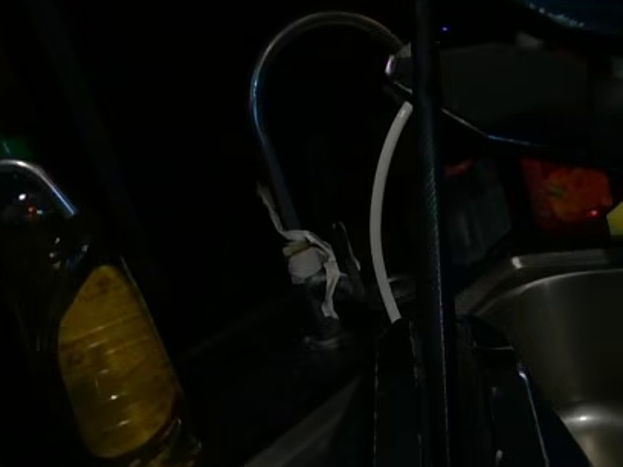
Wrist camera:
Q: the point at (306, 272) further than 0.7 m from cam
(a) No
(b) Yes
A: a
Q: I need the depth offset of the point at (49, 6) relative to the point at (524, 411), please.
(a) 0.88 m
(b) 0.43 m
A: b
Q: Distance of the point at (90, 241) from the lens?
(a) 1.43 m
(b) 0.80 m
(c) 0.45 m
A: c
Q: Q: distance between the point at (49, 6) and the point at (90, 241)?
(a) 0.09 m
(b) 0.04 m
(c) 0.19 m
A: c
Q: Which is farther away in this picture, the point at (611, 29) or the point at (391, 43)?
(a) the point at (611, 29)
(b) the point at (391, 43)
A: b
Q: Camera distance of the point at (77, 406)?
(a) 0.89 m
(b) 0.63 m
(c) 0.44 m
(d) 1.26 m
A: c
